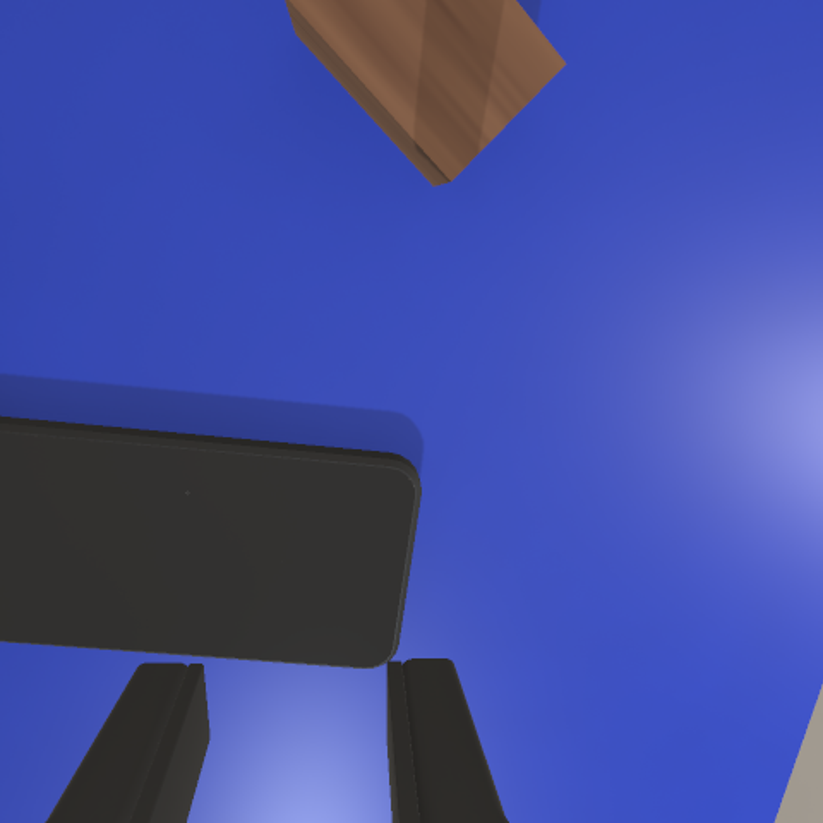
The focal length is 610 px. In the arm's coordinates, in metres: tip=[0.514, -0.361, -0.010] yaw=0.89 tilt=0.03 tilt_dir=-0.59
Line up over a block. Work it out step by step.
Block: at (431, 69)
Going straight down, the gripper lands at: (318, 506)
Error right in the image ≈ 0.026 m
Error up in the image ≈ 0.102 m
Image right, in the arm's axes = (cos(yaw), sin(yaw)) = (cos(0.89), sin(0.89)) = (0.629, 0.777)
Image up, in the arm's axes = (-sin(yaw), cos(yaw)) = (-0.777, 0.629)
Move = error right × image right + error up × image up = 0.026 × (0.629, 0.777) + 0.102 × (-0.777, 0.629) = (-0.063, 0.084) m
Target = tip + move = (0.514, -0.361) + (-0.063, 0.084) = (0.451, -0.277) m
Distance to move = √((-0.063)² + 0.084²) = 0.105 m
Lined up before moving (within 0.02 m)? 0.105 ≥ 0.02, so no
